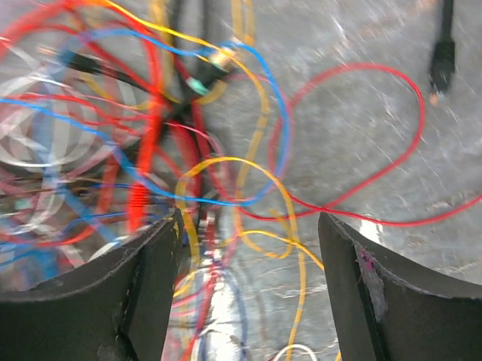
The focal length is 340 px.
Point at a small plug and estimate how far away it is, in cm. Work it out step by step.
Position in the image: (443, 61)
Edges: (442, 39), (442, 95)
Span in the image = 95 - 39 = 56 px
Physical span: about 3.7 cm
Depth = focal length * physical span / span in the image = 340 * 3.7 / 56 = 22.5 cm
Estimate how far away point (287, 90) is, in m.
0.241
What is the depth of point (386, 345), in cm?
7.6
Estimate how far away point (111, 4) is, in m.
0.274
